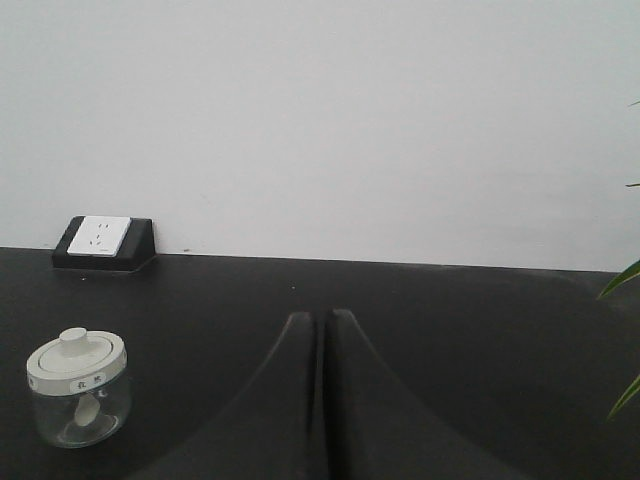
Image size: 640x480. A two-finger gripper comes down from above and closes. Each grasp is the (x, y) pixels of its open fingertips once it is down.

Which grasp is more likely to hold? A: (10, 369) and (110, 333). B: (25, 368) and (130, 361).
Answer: B

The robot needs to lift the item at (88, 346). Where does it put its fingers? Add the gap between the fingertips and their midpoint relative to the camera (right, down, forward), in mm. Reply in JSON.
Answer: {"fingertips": [[20, 380], [131, 353]], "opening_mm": 90, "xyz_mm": [-215, 129, 450]}

